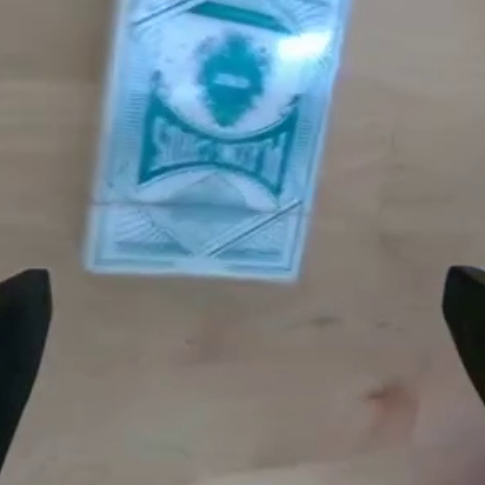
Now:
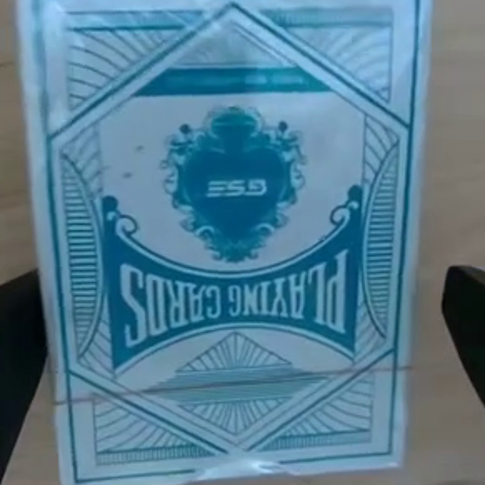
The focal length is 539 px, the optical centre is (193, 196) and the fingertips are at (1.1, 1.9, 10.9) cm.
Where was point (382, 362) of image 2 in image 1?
[293, 209]
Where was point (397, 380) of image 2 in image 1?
[301, 222]
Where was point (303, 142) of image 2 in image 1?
[272, 62]
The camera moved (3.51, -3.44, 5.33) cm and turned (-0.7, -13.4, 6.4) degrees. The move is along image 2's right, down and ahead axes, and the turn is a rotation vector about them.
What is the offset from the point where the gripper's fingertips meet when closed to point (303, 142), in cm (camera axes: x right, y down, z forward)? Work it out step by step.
In image 1: (272, 62)
Lens distortion: small
Without the rotation = (272, 62) rotated by (0.7, 13.4, -6.4) degrees = (391, 31)
Disparity in y = 31 - 142 = -111 px
Pixels from centre = 31 - 196 = -165 px
Depth = (focal length * move down - pixels from centre * move ahead) / disparity = (539 * (-3.44) - (-165) * 5.33) / (-111) = (-1854.16 - (-879.45)) / (-111) = -974.71 / (-111) = 8.8 cm
Right of the camera = (x - centre x) * depth / focal length = (303 - 193) * 8.8 / 539 = 1.8 cm
Down from the camera = (y - centre y) * depth / focal length = (142 - 196) * 8.8 / 539 = -0.9 cm
Offset = (right, down, depth) - fingertips = (1.8, -0.9, 8.8) - (1.1, 1.9, 10.9) = (0.7, -2.8, -2.1) cm
If I closed now, would that point be between the fingertips? no
